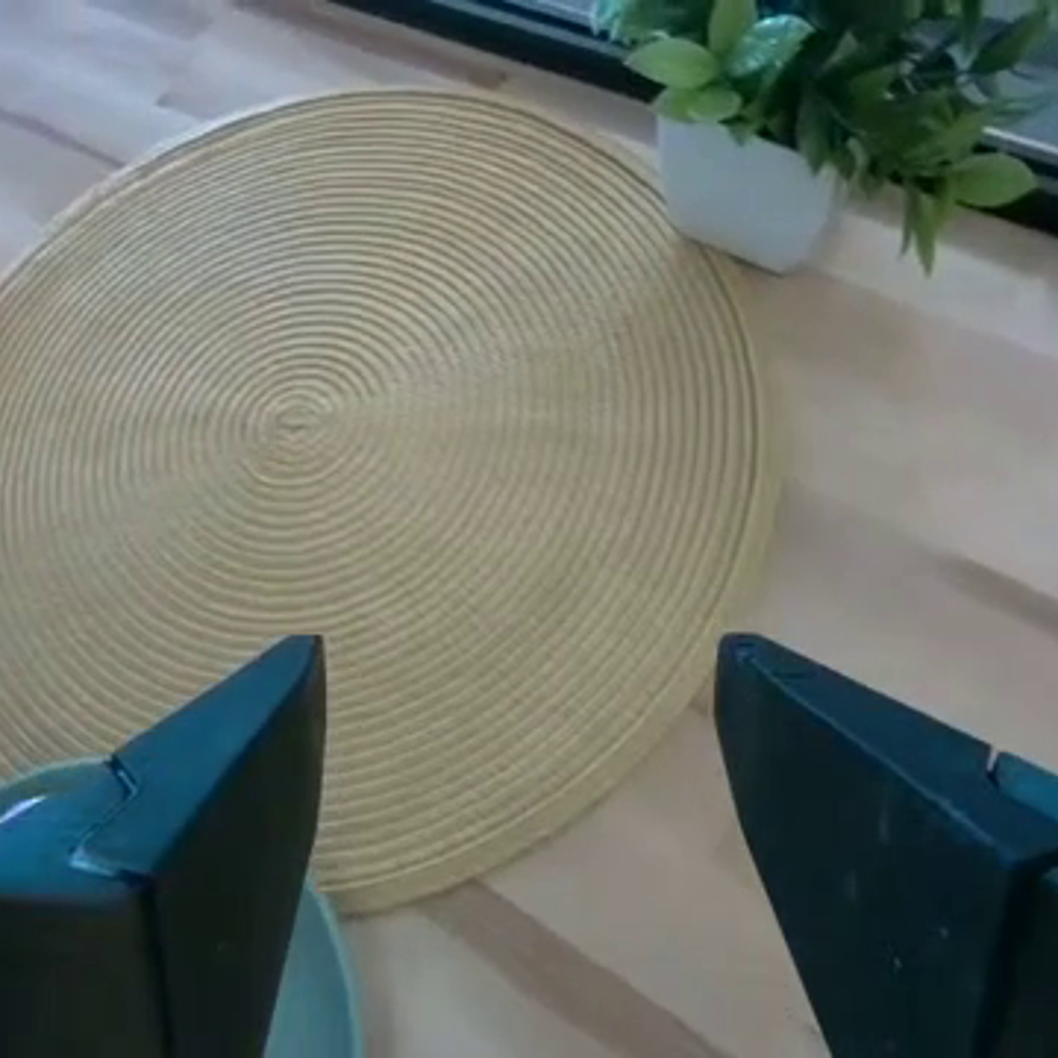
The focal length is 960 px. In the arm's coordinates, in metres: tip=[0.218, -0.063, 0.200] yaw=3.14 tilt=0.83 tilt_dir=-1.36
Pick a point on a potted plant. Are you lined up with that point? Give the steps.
Potted plant: pixel (830, 98)
Going straight down, the gripper lands at: (644, 875)
Offset right in the picture ≈ 0.078 m
Offset up in the picture ≈ 0.208 m
Picture right, in the arm's axes = (cos(yaw), sin(yaw)) = (cos(3.14), sin(3.14)) = (-1.000, 0.002)
Picture up, in the arm's axes = (-sin(yaw), cos(yaw)) = (-0.002, -1.000)
Move = offset right × picture right + offset up × picture up = 0.078 × (-1.000, 0.002) + 0.208 × (-0.002, -1.000) = (-0.078, -0.208) m
Target = tip + move = (0.218, -0.063) + (-0.078, -0.208) = (0.140, -0.271) m
Distance to move = √((-0.078)² + (-0.208)²) = 0.222 m
Lined up (within 0.02 m)? 0.222 ≥ 0.02, so no
